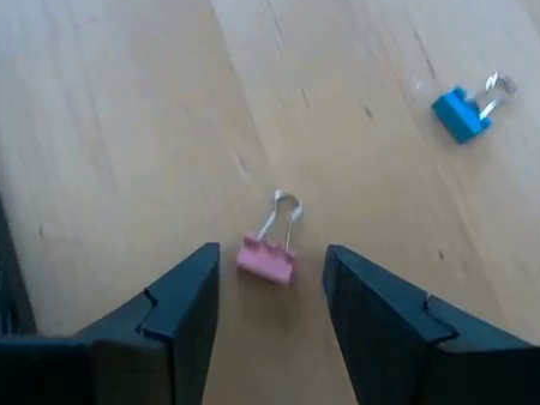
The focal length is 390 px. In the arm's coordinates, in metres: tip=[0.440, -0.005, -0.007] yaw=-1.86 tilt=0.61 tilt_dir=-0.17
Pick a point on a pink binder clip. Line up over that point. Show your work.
Pink binder clip: pixel (267, 259)
Spot straight below the gripper: (276, 261)
Error right in the picture ≈ -0.002 m
Error up in the picture ≈ 0.000 m
Picture right, in the arm's axes = (cos(yaw), sin(yaw)) = (cos(-1.86), sin(-1.86)) = (-0.285, -0.958)
Picture up, in the arm's axes = (-sin(yaw), cos(yaw)) = (0.958, -0.285)
Move = error right × picture right + error up × picture up = -0.002 × (-0.285, -0.958) + 0.000 × (0.958, -0.285) = (0.001, 0.002) m
New position = tip + move = (0.440, -0.005) + (0.001, 0.002) = (0.441, -0.003) m
Length of the move = √(0.001² + 0.002²) = 0.002 m
Lined up before moving (within 0.02 m)? 0.002 < 0.02, so yes
